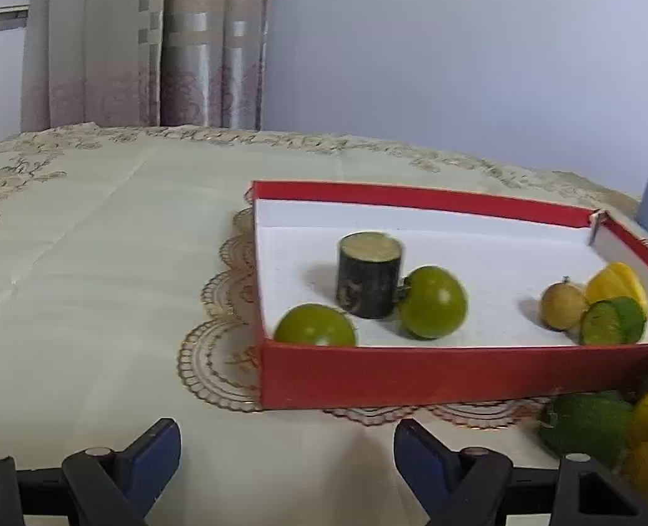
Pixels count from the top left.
the spot at 294,101 range from camera:
1281 millimetres.
range to the spot at 319,15:
1160 millimetres.
measured depth of the spot at 133,49:
743 millimetres.
farther item, the spot at 581,47 vs the spot at 290,99:
The spot at 290,99.
